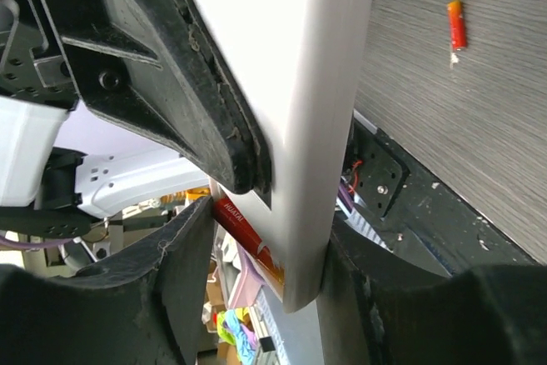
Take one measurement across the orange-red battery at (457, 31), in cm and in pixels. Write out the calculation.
Real size ≈ 4.2 cm
Endpoints: (454, 1), (459, 49)
Apparent size = √((459 - 454)² + (49 - 1)²) = 48 px
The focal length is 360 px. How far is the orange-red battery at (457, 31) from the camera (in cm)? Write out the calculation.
Distance = focal length × real size / apparent size = 360 × 4.2 / 48 = 31.5 cm
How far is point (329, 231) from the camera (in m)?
0.092
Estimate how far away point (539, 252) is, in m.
0.252
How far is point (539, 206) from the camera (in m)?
0.253
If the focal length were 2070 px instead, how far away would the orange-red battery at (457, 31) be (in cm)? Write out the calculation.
Distance = focal length × real size / apparent size = 2070 × 4.2 / 48 = 181.1 cm
